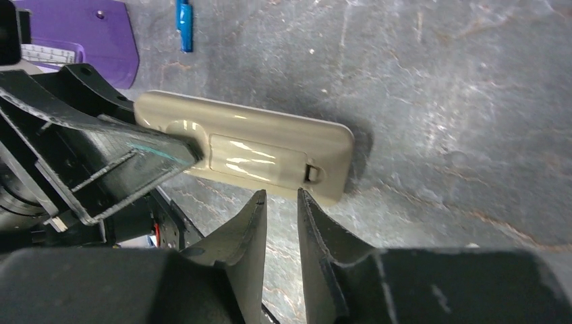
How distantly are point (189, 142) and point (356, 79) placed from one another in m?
0.101

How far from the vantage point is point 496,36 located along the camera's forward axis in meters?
0.110

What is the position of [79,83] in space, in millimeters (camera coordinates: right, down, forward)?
(-142, -55, 200)

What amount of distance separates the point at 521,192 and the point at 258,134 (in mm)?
118

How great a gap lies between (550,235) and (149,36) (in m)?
0.424

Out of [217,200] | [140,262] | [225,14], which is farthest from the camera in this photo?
[217,200]

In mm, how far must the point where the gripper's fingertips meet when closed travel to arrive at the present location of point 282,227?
84

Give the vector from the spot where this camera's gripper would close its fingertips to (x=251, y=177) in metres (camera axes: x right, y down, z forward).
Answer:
(-0.017, -0.009, 0.016)

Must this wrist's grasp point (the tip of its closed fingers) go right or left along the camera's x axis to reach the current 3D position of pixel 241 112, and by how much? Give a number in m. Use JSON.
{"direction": "left", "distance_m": 0.022}

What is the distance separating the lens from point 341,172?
0.155 meters

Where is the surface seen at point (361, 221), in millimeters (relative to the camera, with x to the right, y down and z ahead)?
(45, 34, 169)

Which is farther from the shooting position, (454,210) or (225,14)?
(225,14)

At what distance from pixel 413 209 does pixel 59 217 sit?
201mm

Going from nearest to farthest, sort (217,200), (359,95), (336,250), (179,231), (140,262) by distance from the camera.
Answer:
(140,262), (336,250), (359,95), (217,200), (179,231)

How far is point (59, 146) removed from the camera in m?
0.175

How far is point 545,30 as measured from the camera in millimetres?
100

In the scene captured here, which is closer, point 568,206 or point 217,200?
point 568,206

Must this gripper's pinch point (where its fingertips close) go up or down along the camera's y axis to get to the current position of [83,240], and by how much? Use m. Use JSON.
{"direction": "down", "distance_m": 0.077}

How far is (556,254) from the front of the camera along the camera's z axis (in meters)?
0.107

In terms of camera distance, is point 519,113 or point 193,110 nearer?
point 519,113

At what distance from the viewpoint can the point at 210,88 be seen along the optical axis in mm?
277

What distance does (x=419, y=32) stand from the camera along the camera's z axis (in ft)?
0.428

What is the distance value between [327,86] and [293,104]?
31mm

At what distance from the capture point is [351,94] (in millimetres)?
161

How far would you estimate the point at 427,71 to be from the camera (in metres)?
0.130

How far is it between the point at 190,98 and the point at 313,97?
0.242 ft

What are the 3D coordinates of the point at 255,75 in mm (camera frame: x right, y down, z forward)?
(-22, -67, 223)
